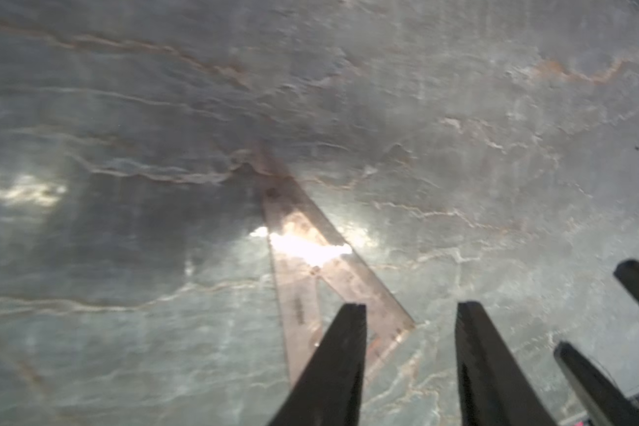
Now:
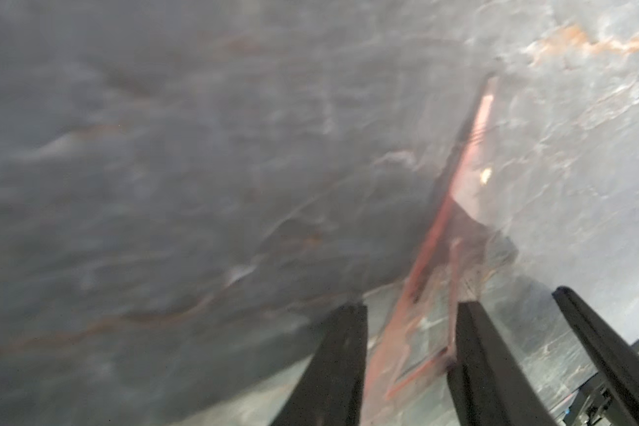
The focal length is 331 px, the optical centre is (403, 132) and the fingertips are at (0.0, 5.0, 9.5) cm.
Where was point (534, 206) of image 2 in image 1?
[533, 184]
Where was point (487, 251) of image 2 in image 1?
[501, 210]
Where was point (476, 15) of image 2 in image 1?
[495, 47]
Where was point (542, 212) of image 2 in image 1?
[540, 192]
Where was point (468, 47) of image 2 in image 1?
[491, 64]
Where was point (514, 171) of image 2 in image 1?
[519, 152]
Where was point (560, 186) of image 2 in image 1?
[552, 174]
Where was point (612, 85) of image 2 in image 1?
[584, 104]
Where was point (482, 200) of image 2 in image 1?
[498, 167]
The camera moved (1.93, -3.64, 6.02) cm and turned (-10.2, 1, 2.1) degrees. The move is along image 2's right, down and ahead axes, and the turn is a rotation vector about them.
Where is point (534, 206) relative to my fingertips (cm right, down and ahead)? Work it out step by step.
In image 1: (533, 184)
Lens distortion: small
With the camera's turn undone = (533, 184) rotated by (10.2, -1, -2.1) degrees = (526, 120)
Parallax in y = 120 - 206 = -86 px
Pixels from centre = 120 - 132 = -12 px
Depth = (focal length * move down - pixels from centre * move ahead) / parallax = (331 * (-3.64) - (-12) * 6.02) / (-86) = (-1204.84 - (-72.24)) / (-86) = -1132.6 / (-86) = 13.2 cm
Right of the camera ~ 5.1 cm
Down from the camera ~ 2.7 cm
Offset = (right, down, depth) - fingertips = (5.1, 2.7, 13.2) - (0.0, 5.0, 9.5) = (5.1, -2.3, 3.7) cm
Is that point where the fingertips would close? no
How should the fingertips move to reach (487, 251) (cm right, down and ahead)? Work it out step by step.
In image 1: (501, 210)
Lens distortion: small
With the camera's turn undone = (501, 210) rotated by (10.2, -1, -2.1) degrees = (494, 146)
Parallax in y = 146 - 251 = -105 px
Pixels from centre = 146 - 132 = 14 px
Depth = (focal length * move down - pixels from centre * move ahead) / parallax = (331 * (-3.64) - 14 * 6.02) / (-105) = (-1204.84 - 84.28) / (-105) = -1289.12 / (-105) = 12.3 cm
Right of the camera ~ 3.1 cm
Down from the camera ~ 4.1 cm
Offset = (right, down, depth) - fingertips = (3.1, 4.1, 12.3) - (0.0, 5.0, 9.5) = (3.1, -0.9, 2.8) cm
Is that point where the fingertips would close? no
